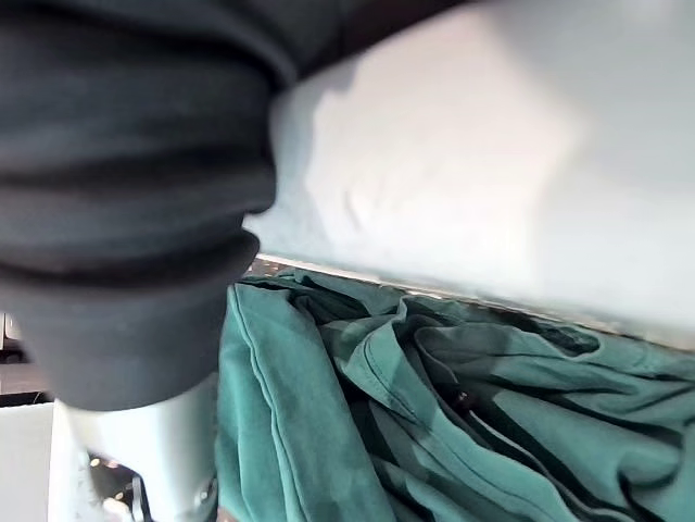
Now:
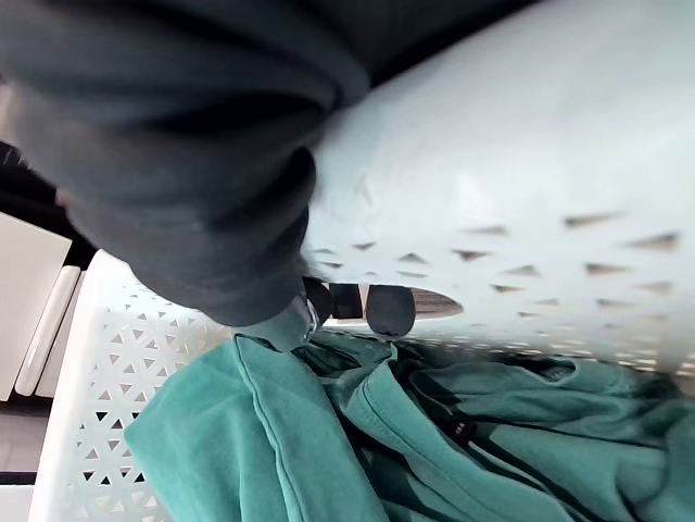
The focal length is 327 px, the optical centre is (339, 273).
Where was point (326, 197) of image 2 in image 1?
moved
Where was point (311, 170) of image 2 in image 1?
on the gripper
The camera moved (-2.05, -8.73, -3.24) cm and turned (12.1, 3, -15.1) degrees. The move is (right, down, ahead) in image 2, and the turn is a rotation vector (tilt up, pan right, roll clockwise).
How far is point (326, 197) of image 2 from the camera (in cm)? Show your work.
Match in image 1: it moved, so can't triangulate
Depth: about 6.9 cm
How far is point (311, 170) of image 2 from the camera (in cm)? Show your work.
Match in image 1: it moves with the camera, so can't triangulate
Depth: about 6.1 cm
